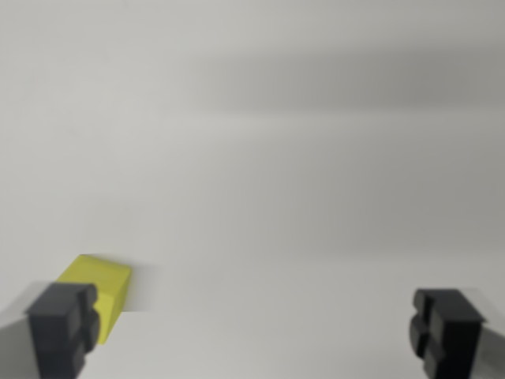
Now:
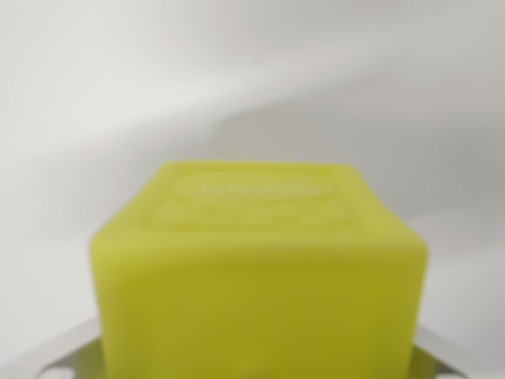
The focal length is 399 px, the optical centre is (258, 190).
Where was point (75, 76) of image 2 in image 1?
[36, 225]
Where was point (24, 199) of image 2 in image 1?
[2, 264]
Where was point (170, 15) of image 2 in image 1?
[80, 215]
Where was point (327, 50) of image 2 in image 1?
[139, 241]
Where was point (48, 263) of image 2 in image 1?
[5, 291]
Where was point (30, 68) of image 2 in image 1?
[19, 218]
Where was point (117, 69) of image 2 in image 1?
[54, 227]
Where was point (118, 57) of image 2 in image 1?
[56, 223]
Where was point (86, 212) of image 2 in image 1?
[27, 275]
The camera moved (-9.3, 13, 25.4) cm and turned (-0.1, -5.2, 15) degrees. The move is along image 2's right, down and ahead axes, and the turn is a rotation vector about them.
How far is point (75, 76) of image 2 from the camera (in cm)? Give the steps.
Match in image 1: (36, 225)
Lens distortion: small
With the camera's turn undone = (36, 225) rotated by (0.1, 5.2, -15) degrees = (96, 272)
Shift in y = 272 - 76 = 196 px
Pixels from centre = 272 - 190 = 82 px
Depth = (focal length · move down - pixels from centre · move ahead) / shift = (399 · 13 - 82 · 25.4) / 196 = (5187 - 2082.8) / 196 = 3104.2 / 196 = 15.8 cm
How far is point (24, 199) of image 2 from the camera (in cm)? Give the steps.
Match in image 1: (2, 264)
Lens distortion: small
With the camera's turn undone = (2, 264) rotated by (0.1, 5.2, -15) degrees = (76, 316)
Shift in y = 316 - 199 = 117 px
Pixels from centre = 316 - 190 = 126 px
Depth = (focal length · move down - pixels from centre · move ahead) / shift = (399 · 13 - 126 · 25.4) / 117 = (5187 - 3200.4) / 117 = 1986.6 / 117 = 17.0 cm
